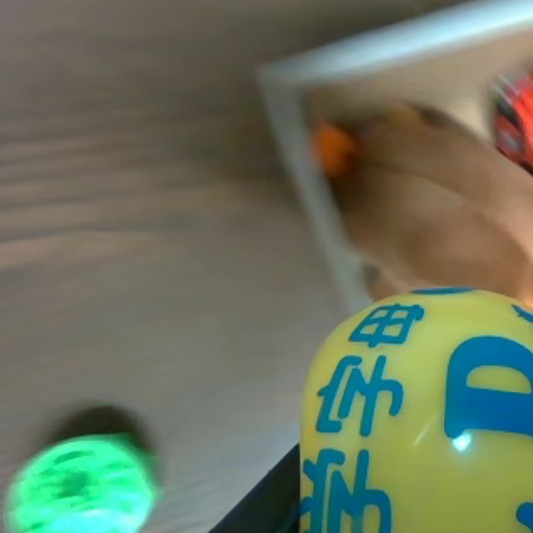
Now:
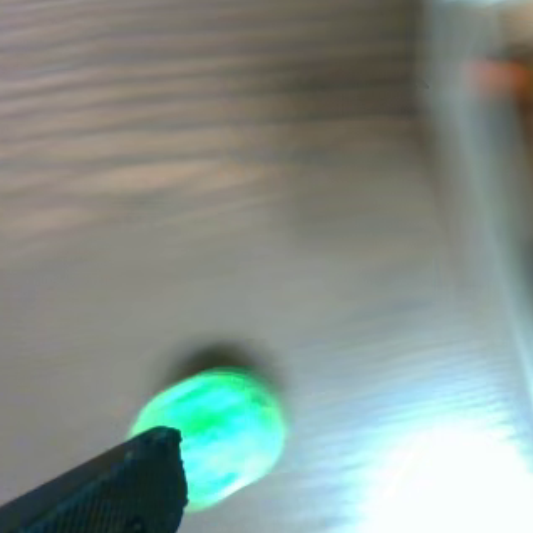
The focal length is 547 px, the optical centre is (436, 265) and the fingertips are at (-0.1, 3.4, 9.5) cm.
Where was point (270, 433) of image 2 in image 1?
[137, 490]
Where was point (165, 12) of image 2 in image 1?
[34, 98]
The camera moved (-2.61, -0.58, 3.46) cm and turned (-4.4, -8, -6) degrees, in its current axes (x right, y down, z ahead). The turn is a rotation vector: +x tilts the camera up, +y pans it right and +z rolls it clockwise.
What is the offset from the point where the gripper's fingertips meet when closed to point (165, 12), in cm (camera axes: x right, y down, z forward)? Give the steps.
In image 1: (34, 98)
Lens distortion: small
With the camera's turn undone = (34, 98) rotated by (4.4, 8, 6) degrees = (152, 32)
Parallax in y = 32 - 12 = 20 px
Pixels from centre = 32 - 265 = -233 px
Depth = (focal length × move down - pixels from centre × move ahead) / parallax = (547 × (-0.58) - (-233) × 3.46) / 20 = (-317.26 - (-806.18)) / 20 = 488.92 / 20 = 24.4 cm
Right of the camera ≈ -12.3 cm
Down from the camera ≈ -11.4 cm
From the fingertips = (right, down, depth) - fingertips = (-12.3, -11.4, 24.4) - (-0.1, 3.4, 9.5) = (-12.2, -14.8, 14.9) cm
Would the fingertips close on that exact spot? no
